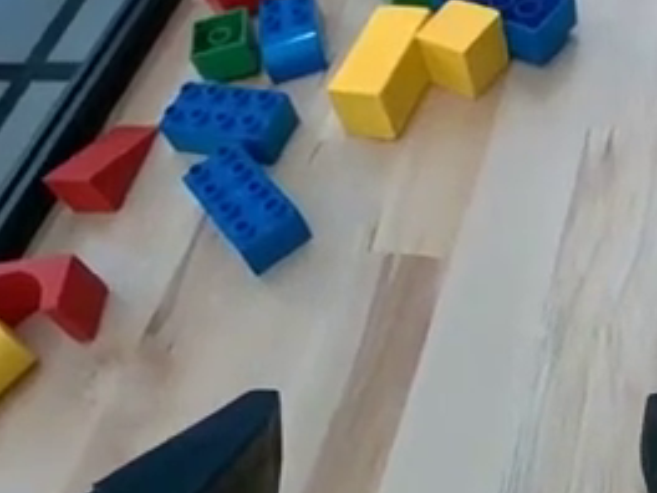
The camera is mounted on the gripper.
Left or right: which way does the blue block located at <252, 212> travel to reach the red wedge-like block located at <93, 180> in this shot?
Left.
is the blue block located at <252, 212> more than 7 centimeters across
(yes/no)
No.
